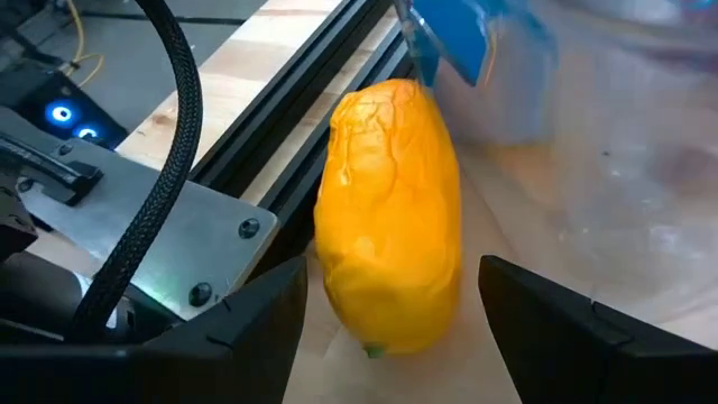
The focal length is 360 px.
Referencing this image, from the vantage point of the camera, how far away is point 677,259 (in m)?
0.12

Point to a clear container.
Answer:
[628,168]

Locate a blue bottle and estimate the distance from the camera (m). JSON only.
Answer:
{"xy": [454, 39], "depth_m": 0.141}

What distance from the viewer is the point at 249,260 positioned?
0.14 meters

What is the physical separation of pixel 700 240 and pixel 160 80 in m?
3.08

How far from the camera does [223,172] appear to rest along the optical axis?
18.2 cm

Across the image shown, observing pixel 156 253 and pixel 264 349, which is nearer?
pixel 264 349

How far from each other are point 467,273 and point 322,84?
0.15 metres

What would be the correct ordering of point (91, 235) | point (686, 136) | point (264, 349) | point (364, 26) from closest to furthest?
point (264, 349) < point (686, 136) < point (91, 235) < point (364, 26)

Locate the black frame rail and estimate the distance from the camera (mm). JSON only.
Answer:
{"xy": [305, 164], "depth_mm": 166}

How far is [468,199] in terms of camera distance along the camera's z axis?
0.514 ft

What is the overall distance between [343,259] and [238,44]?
10.61 inches

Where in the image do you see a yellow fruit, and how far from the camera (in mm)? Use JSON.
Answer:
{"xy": [387, 226], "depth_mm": 105}

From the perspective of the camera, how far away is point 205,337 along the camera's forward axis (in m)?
0.06

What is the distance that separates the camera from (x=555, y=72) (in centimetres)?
18.2

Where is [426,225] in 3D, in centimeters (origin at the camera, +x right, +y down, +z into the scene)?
(1.9, 0.6, 10.7)

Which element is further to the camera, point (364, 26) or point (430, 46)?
point (364, 26)

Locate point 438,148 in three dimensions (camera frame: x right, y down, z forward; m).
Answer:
(0.026, -0.019, 0.125)

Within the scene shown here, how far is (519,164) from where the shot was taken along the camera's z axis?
0.16 m

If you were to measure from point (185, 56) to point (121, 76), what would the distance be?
3.44m

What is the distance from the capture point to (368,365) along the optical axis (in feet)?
0.42
